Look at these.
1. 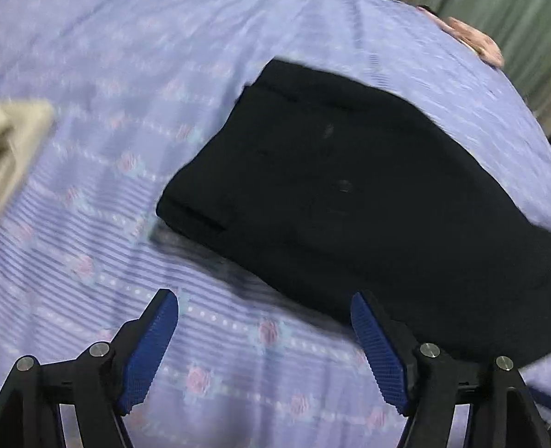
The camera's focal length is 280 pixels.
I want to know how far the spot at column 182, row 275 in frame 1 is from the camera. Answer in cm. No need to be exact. 20 cm.
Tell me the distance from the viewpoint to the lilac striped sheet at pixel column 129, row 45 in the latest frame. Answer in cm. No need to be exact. 30 cm.
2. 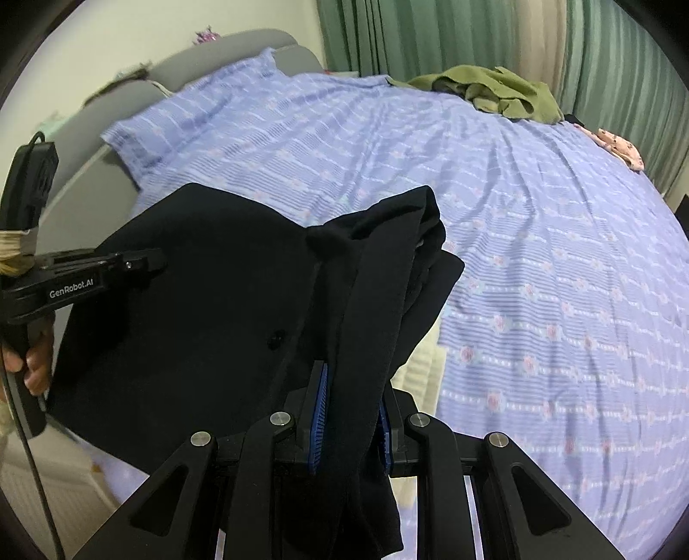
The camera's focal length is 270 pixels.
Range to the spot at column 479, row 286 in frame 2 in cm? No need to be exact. 33 cm.
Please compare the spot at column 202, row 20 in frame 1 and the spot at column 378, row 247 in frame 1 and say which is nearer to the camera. The spot at column 378, row 247 in frame 1.
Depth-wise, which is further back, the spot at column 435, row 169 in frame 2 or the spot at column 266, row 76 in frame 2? The spot at column 266, row 76 in frame 2.
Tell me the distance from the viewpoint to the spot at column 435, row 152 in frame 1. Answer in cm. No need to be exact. 29 cm.
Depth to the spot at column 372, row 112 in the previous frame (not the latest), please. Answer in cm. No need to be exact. 29 cm.
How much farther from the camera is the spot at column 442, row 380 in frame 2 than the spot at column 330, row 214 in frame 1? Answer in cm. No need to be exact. 4 cm.
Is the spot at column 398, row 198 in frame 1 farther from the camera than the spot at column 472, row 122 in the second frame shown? No.
